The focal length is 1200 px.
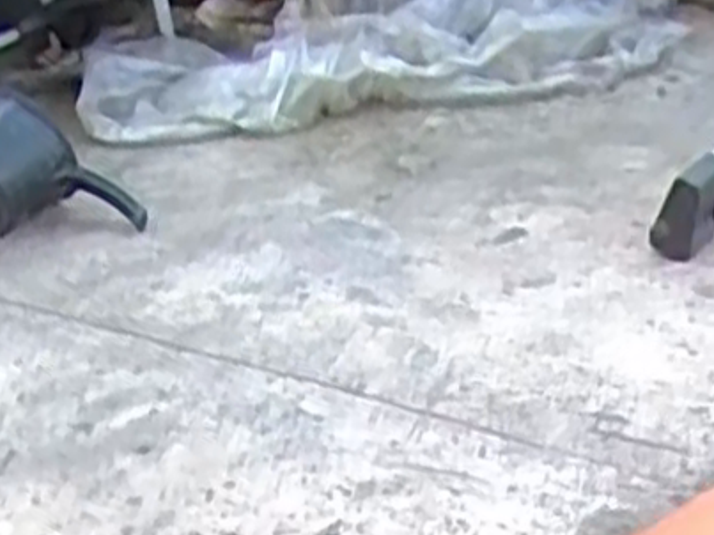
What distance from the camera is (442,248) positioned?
124.7 cm

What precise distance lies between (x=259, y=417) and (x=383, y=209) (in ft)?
1.259

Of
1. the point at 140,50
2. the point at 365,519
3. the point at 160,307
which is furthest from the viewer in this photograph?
the point at 140,50

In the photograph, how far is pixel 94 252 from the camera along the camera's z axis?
129.7cm

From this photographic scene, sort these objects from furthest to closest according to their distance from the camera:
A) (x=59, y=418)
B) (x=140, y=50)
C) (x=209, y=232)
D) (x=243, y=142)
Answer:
(x=140, y=50) → (x=243, y=142) → (x=209, y=232) → (x=59, y=418)

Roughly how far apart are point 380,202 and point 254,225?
0.468 feet

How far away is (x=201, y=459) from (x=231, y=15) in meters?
1.182

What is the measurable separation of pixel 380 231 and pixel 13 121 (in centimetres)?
42.3

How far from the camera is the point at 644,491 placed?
868mm

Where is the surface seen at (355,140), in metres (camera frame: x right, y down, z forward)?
(-0.002, -0.159, 1.491)

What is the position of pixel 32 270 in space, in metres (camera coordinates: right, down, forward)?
(-0.348, 0.002, 1.294)

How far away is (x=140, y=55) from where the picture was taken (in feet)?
5.575

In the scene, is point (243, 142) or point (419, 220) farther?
point (243, 142)

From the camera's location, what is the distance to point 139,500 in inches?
36.66

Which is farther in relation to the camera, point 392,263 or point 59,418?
point 392,263

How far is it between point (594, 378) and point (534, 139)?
53.2 centimetres

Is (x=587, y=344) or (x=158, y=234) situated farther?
(x=158, y=234)

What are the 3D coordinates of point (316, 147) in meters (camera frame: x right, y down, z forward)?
(-0.051, -0.151, 1.506)

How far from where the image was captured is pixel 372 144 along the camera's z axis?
4.833 feet

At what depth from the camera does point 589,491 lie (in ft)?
2.881

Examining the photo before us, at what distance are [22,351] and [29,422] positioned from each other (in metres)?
0.118

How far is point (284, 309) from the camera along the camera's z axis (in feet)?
3.781

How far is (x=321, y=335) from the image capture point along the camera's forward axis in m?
1.112
